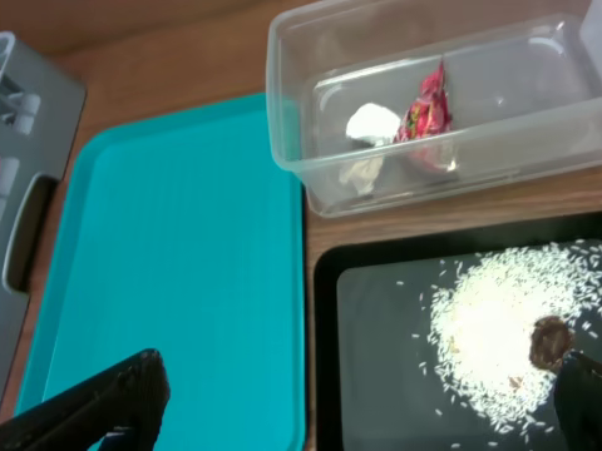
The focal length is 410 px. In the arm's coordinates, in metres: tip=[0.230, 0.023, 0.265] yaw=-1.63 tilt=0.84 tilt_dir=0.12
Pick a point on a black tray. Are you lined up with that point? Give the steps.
Black tray: at (385, 386)
Going straight down, the gripper lands at: (425, 388)
Offset right in the image: about -0.034 m
Offset up in the image: about 0.001 m
Image right, in the arm's axes = (cos(yaw), sin(yaw)) = (cos(-1.63), sin(-1.63)) = (-0.059, -0.998)
Image up, in the arm's axes = (-sin(yaw), cos(yaw)) = (0.998, -0.059)
Move = offset right * image right + offset up * image up = -0.034 * (-0.059, -0.998) + 0.001 * (0.998, -0.059) = (0.003, 0.034) m
Target = tip + move = (0.230, 0.023) + (0.003, 0.034) = (0.233, 0.057) m
Distance to move = sqrt(0.003^2 + 0.034^2) = 0.034 m
Lined up (within 0.02 m)? 0.034 >= 0.02, so no
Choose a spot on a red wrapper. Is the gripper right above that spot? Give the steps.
Red wrapper: at (428, 118)
Going straight down, the gripper lands at: (425, 388)
Offset right in the image: about 0.018 m
Offset up in the image: about 0.247 m
Image right, in the arm's axes = (cos(yaw), sin(yaw)) = (cos(-1.63), sin(-1.63)) = (-0.059, -0.998)
Image up, in the arm's axes = (-sin(yaw), cos(yaw)) = (0.998, -0.059)
Move = offset right * image right + offset up * image up = 0.018 * (-0.059, -0.998) + 0.247 * (0.998, -0.059) = (0.245, -0.033) m
Target = tip + move = (0.230, 0.023) + (0.245, -0.033) = (0.475, -0.010) m
Distance to move = sqrt(0.245^2 + (-0.033)^2) = 0.247 m
Lined up (within 0.02 m)? 0.247 >= 0.02, so no
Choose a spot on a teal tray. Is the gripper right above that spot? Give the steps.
Teal tray: at (177, 279)
Going straight down, the gripper lands at: (425, 388)
Offset right in the image: about -0.258 m
Offset up in the image: about 0.107 m
Image right, in the arm's axes = (cos(yaw), sin(yaw)) = (cos(-1.63), sin(-1.63)) = (-0.059, -0.998)
Image up, in the arm's axes = (-sin(yaw), cos(yaw)) = (0.998, -0.059)
Move = offset right * image right + offset up * image up = -0.258 * (-0.059, -0.998) + 0.107 * (0.998, -0.059) = (0.122, 0.251) m
Target = tip + move = (0.230, 0.023) + (0.122, 0.251) = (0.352, 0.274) m
Distance to move = sqrt(0.122^2 + 0.251^2) = 0.279 m
Lined up (within 0.02 m)? 0.279 >= 0.02, so no
